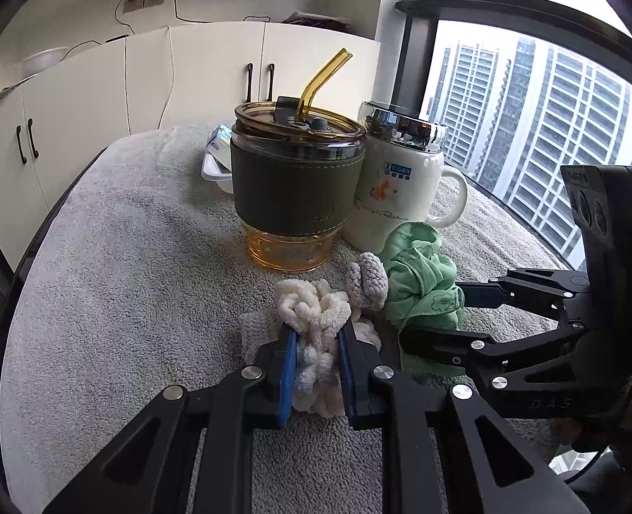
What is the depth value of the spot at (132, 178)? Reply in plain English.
About 29.5cm from the camera.
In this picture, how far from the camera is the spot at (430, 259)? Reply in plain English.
Around 14.7cm.
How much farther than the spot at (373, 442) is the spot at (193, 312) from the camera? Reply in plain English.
About 4.7cm.
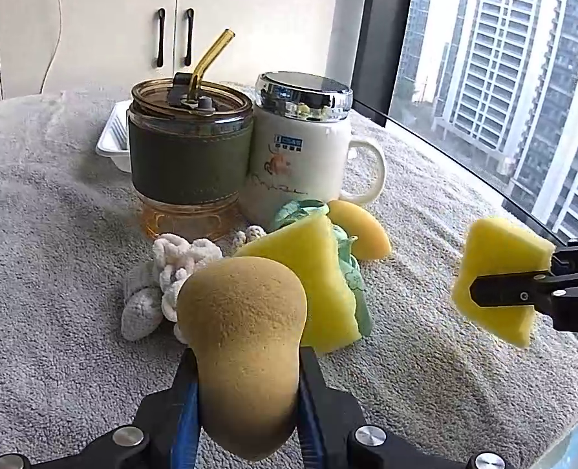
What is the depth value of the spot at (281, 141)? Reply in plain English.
About 28.9cm from the camera.
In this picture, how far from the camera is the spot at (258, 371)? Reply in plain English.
Around 9.7cm.
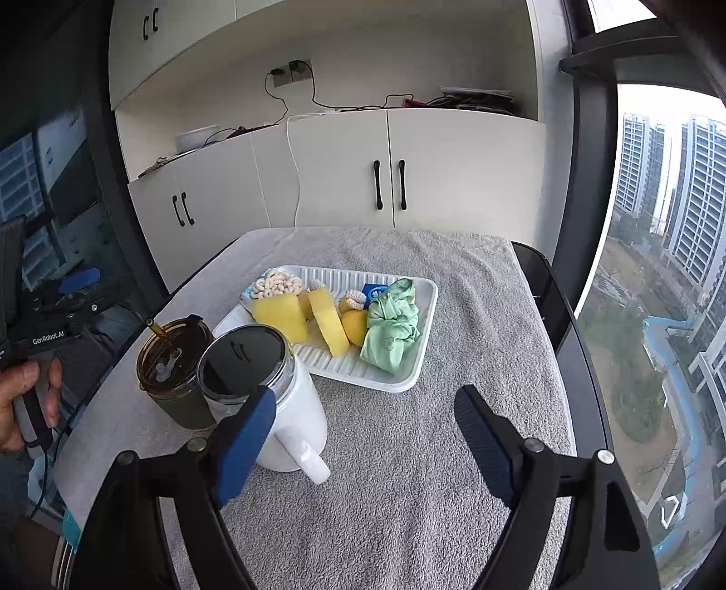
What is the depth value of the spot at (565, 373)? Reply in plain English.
About 28.0cm from the camera.
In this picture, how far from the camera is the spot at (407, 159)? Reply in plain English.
Around 59.4cm.
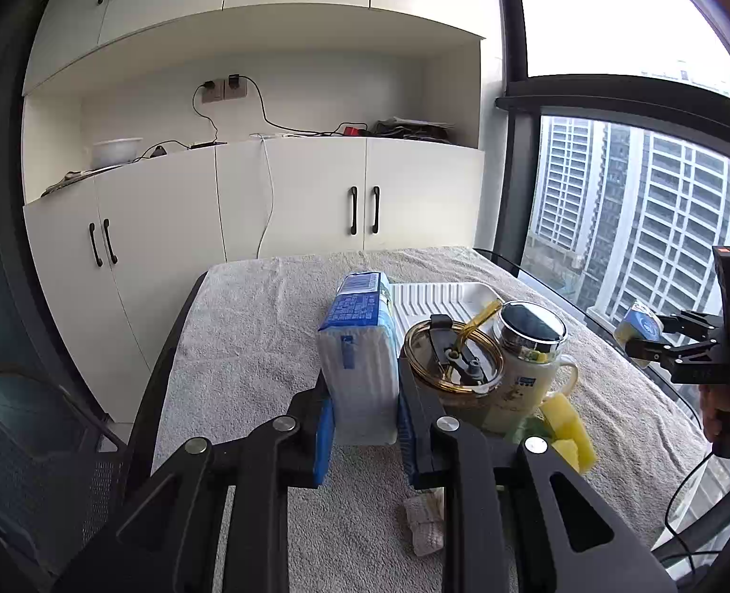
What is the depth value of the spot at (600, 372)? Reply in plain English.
About 32.6cm from the camera.
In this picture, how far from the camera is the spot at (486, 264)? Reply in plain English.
Around 68.3cm.
